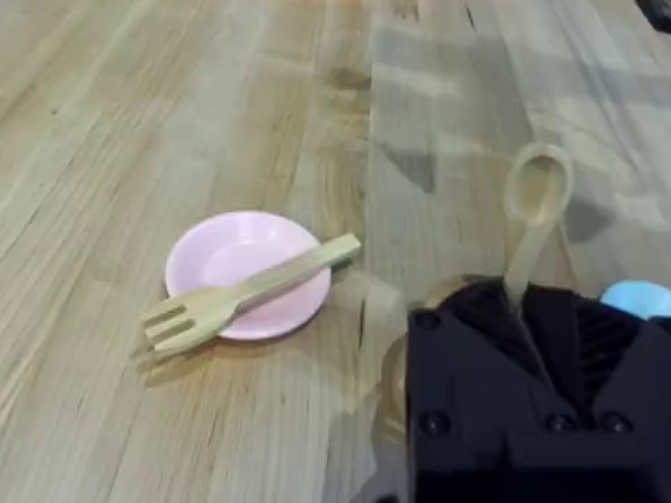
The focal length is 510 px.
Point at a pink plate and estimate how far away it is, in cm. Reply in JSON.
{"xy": [241, 242], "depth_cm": 27.1}
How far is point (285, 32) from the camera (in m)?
0.43
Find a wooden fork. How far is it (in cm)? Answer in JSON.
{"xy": [185, 322], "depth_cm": 22.2}
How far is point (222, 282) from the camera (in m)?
0.25
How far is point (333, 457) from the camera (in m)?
0.22
